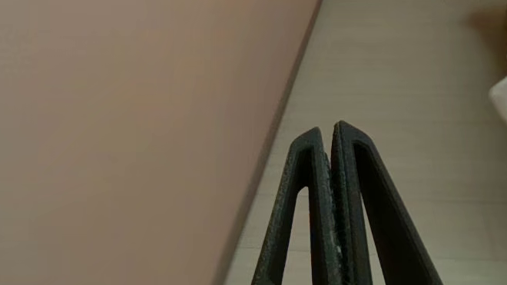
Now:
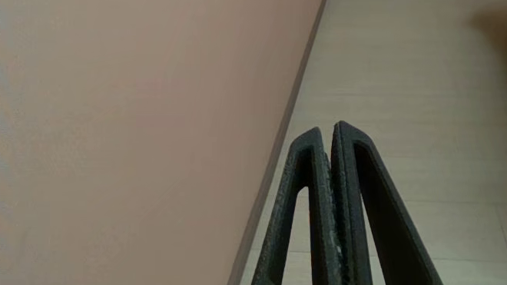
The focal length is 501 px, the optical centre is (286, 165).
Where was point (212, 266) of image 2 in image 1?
[195, 264]
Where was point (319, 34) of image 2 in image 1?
[313, 35]
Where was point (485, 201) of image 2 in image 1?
[471, 200]
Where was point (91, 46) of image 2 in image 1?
[60, 47]
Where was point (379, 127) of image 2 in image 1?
[369, 127]
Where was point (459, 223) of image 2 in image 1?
[445, 221]
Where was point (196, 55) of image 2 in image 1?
[176, 56]
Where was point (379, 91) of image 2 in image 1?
[371, 91]
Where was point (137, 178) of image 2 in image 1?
[110, 177]
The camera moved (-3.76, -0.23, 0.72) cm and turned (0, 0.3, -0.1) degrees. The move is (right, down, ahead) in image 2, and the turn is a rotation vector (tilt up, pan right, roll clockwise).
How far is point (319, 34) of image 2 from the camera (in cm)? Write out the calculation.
Match in image 1: (313, 35)
Lens distortion: small
Without the rotation = (313, 35) rotated by (0, -0.3, 0.1) degrees = (311, 35)
Disparity in x = 311 − 319 = -8 px, too small to triangulate
Depth ≈ 227.7 cm
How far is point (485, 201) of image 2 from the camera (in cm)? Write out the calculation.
Match in image 1: (471, 200)
Lens distortion: small
Without the rotation = (471, 200) rotated by (0, -0.3, 0.1) degrees = (468, 200)
Disparity in x = 468 − 485 = -17 px
Pixels from centre = 468 − 286 = 182 px
Depth = (focal length × move right − pixels from centre × move ahead) / disparity = (501 × (-3.76) − 182 × 0.72) / (-17) = (-1883.76 − 131.04) / (-17) = -2014.8 / (-17) = 118.5 cm
